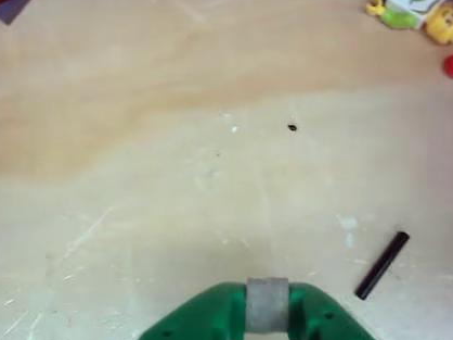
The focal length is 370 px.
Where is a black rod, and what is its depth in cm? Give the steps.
Pixel: (382, 264)
Opposite edges: (358, 296), (405, 232)
Size in the image = √((405 − 358)² + (296 − 232)²) = 79 px
Real size ≈ 3.7 cm
Depth = focal length × real size ÷ size in the image = 370 × 3.7 ÷ 79 = 17.3 cm
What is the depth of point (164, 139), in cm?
18.8
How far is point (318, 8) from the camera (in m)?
0.191
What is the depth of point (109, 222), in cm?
18.4
